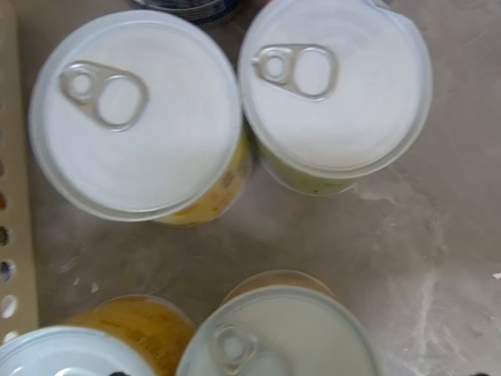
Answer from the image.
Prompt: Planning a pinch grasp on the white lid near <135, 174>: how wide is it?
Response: Around 7.6 cm

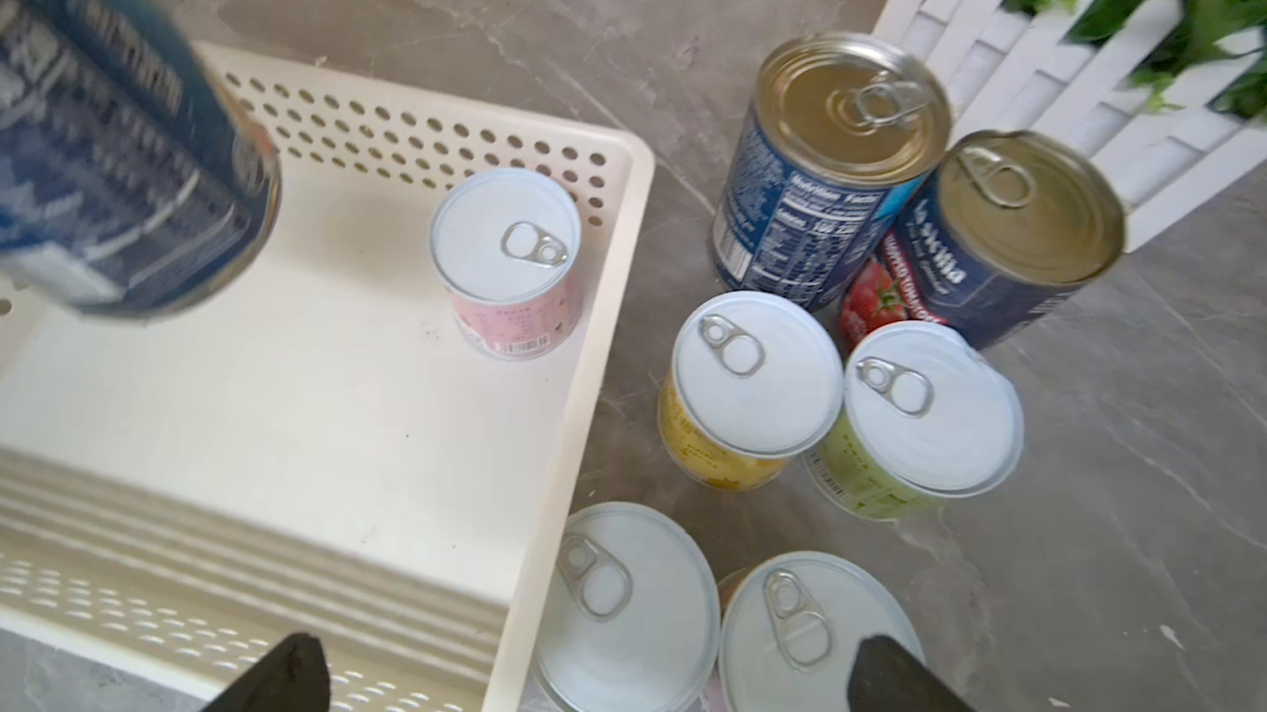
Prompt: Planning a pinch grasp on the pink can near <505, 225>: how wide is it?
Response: Around 6.9 cm

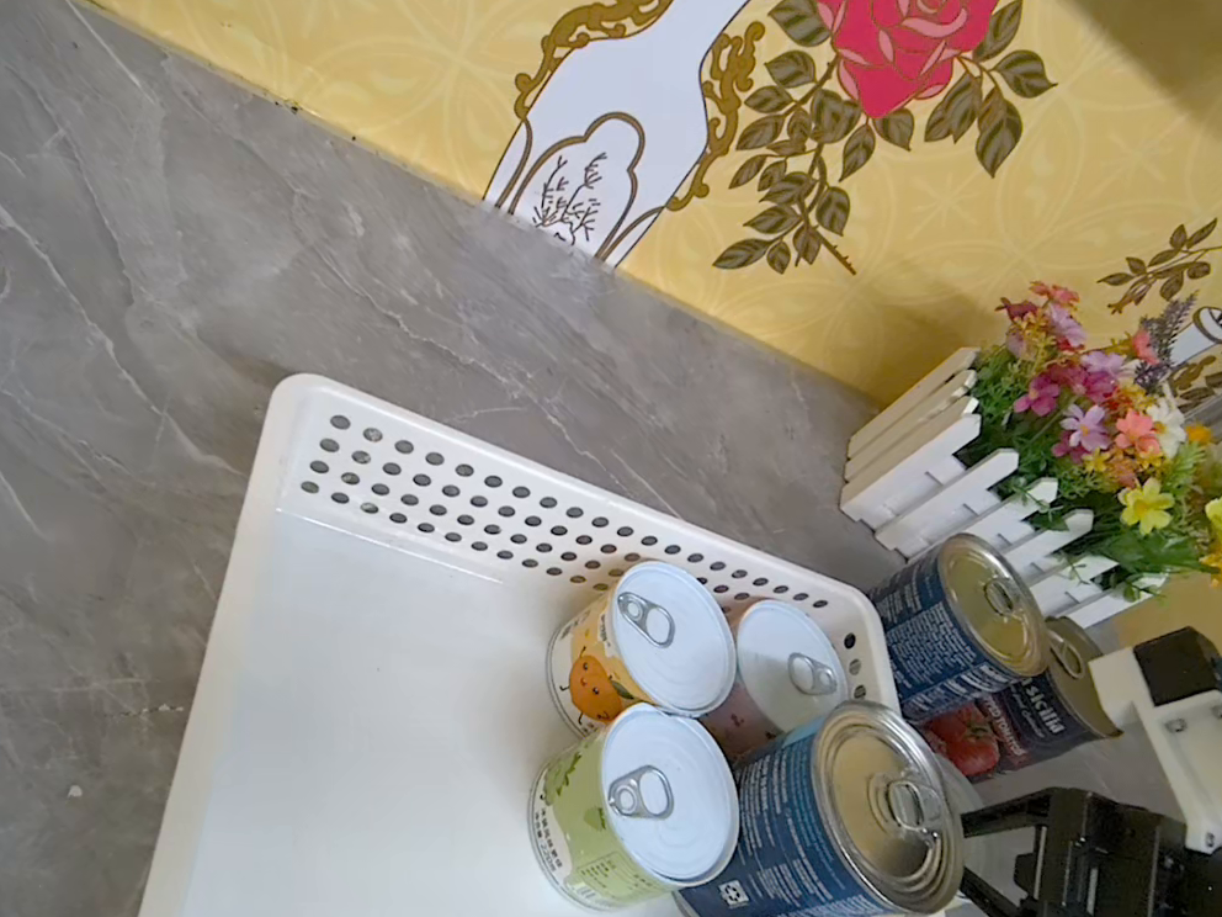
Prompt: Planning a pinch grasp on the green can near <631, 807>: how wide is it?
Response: Around 9.6 cm

